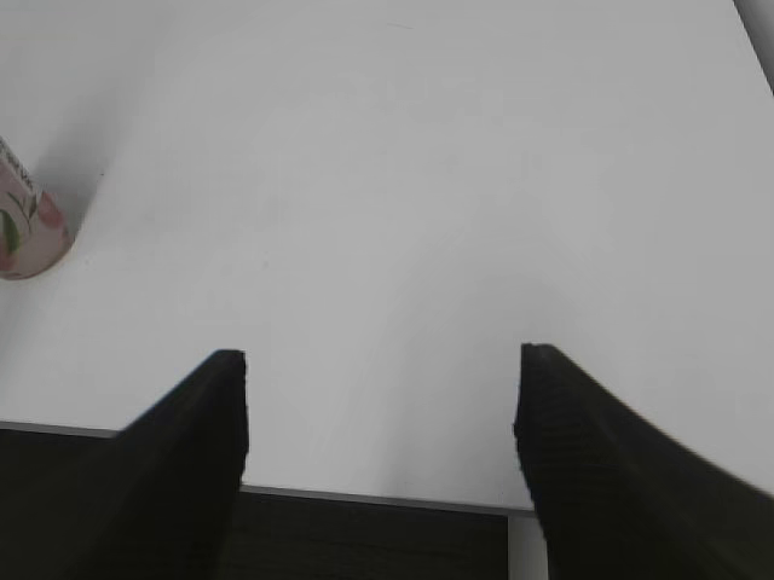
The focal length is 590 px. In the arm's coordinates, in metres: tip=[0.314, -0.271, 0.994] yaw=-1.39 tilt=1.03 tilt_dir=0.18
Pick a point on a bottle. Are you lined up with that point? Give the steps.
Bottle: pixel (27, 222)
Spot straight below the gripper: (377, 567)
Error right in the picture ~ -0.230 m
Error up in the picture ~ 0.206 m
Picture right, in the arm's axes = (cos(yaw), sin(yaw)) = (cos(-1.39), sin(-1.39)) = (0.180, -0.984)
Picture up, in the arm's axes = (-sin(yaw), cos(yaw)) = (0.984, 0.180)
Move = error right * picture right + error up * picture up = -0.230 * (0.180, -0.984) + 0.206 * (0.984, 0.180) = (0.161, 0.263) m
Goal = tip + move = (0.314, -0.271) + (0.161, 0.263) = (0.475, -0.008) m
Length of the move = sqrt(0.161**2 + 0.263**2) = 0.308 m
Lined up (within 0.02 m)? 0.308 >= 0.02, so no
